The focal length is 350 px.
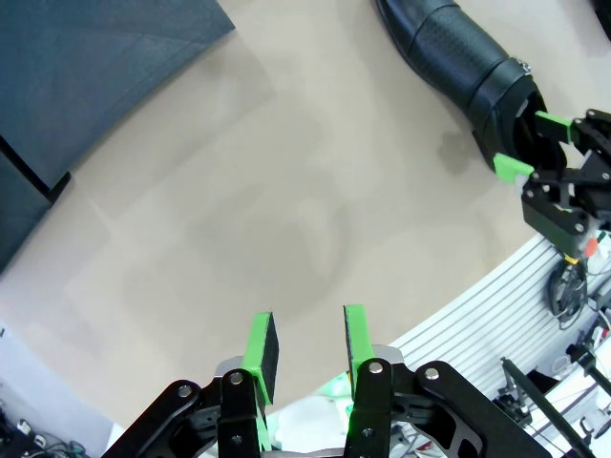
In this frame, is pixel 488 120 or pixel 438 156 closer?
pixel 488 120

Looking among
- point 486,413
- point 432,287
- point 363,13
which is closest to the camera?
point 486,413

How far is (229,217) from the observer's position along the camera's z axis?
0.346 m

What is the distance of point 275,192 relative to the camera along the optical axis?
0.344 m

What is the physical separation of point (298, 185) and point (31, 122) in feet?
0.858

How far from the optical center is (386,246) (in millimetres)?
383

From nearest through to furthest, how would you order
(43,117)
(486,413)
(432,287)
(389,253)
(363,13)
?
(486,413) → (43,117) → (363,13) → (389,253) → (432,287)

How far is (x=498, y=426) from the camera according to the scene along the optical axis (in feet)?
0.233

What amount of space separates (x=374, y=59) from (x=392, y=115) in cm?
6.1

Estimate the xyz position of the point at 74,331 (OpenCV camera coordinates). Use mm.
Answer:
(-300, 126, 366)

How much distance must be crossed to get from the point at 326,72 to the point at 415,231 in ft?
0.656

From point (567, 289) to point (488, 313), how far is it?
222mm

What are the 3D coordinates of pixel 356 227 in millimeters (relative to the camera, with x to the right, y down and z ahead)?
(54, -8, 370)

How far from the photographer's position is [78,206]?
315 millimetres

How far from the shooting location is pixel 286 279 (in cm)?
38.0

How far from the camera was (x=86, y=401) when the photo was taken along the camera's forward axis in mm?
409

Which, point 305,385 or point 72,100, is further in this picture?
point 305,385

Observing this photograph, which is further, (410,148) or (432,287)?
(432,287)

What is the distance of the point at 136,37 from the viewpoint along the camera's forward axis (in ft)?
0.692

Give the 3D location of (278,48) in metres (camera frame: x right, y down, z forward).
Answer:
(-0.027, -0.176, 0.293)

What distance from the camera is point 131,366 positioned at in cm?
39.5

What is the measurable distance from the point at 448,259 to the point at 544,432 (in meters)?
0.947

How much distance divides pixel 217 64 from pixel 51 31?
0.159 metres
